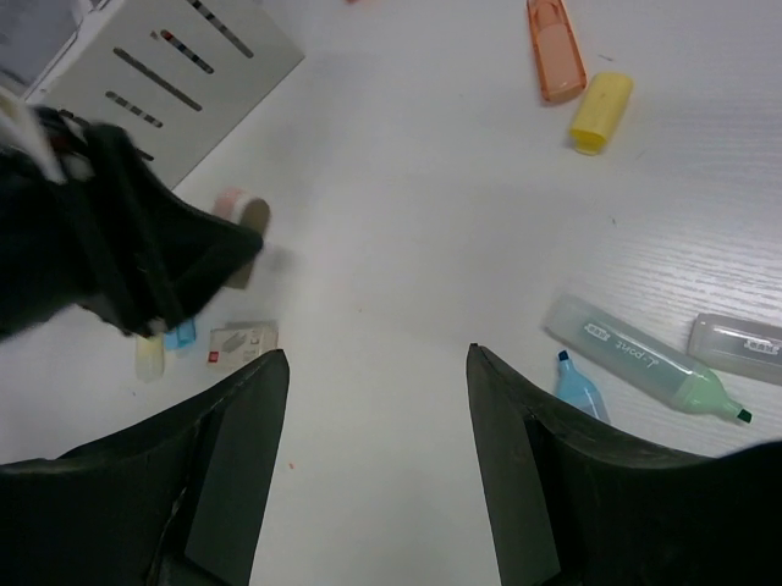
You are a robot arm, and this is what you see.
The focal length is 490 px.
fingertips to the orange marker at (552,50) (cm) ... 25.4
TCP lateral offset to the green highlighter at (642,354) (cm) ... right 13.0
the yellow stub at (601,112) lateral side ... right
fingertips to the green highlighter at (642,354) along approach axis (cm) ... 5.1
the yellow stub at (601,112) distance along gripper axis (cm) ... 17.5
